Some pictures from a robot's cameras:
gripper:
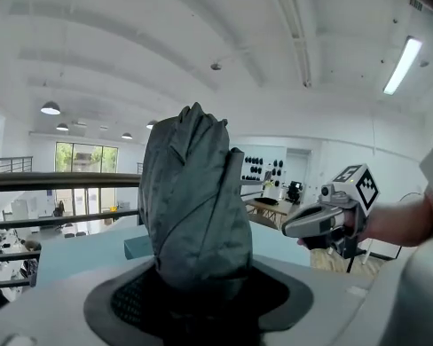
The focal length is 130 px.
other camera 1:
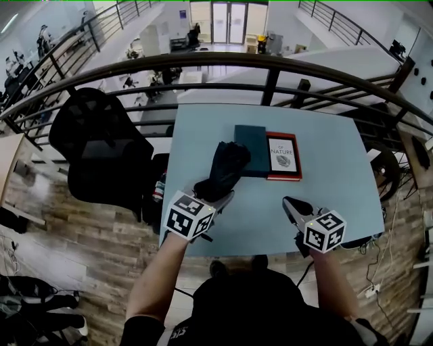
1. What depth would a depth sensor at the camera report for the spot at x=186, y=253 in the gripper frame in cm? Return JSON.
{"result_cm": 7.8}
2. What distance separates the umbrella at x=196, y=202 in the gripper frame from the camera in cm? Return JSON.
{"result_cm": 9.0}
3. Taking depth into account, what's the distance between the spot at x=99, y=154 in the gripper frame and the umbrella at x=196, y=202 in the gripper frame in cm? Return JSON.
{"result_cm": 767.6}
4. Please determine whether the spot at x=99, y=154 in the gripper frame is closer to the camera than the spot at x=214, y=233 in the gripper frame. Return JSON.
{"result": false}
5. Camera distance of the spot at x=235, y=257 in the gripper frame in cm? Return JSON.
{"result_cm": 8.6}
